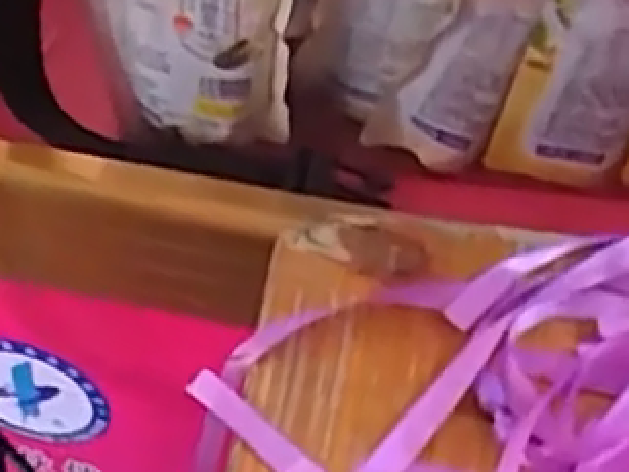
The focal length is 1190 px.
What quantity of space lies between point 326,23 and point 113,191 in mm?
104

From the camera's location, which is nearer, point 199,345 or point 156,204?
point 156,204

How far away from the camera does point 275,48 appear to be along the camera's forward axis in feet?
1.45

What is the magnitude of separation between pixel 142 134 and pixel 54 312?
0.10 meters

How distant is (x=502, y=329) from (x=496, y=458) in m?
0.04

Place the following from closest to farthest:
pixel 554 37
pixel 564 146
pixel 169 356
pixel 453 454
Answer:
pixel 453 454 < pixel 554 37 < pixel 564 146 < pixel 169 356

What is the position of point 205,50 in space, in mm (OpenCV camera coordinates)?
(-40, -68, 441)

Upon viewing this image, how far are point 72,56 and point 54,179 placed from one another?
51mm

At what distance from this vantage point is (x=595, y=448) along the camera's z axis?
1.102ft

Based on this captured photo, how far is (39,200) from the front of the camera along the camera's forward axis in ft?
1.51

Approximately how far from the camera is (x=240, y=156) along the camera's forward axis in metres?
0.50

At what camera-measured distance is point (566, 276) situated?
37.4 cm

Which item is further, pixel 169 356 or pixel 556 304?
pixel 169 356

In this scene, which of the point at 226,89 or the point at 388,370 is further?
the point at 226,89

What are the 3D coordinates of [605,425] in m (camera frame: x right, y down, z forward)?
(0.080, 0.053, 0.336)

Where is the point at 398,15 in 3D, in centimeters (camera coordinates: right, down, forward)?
(3.0, -8.0, 44.3)

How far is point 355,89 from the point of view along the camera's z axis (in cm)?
48.9

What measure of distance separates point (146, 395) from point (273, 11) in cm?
26.0

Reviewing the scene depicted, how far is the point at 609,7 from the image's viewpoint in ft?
1.38

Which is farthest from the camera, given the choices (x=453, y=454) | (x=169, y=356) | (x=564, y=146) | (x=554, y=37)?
(x=169, y=356)

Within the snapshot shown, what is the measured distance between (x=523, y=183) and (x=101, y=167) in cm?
16.7

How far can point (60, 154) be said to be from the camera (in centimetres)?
46.0

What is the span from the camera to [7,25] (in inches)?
17.71
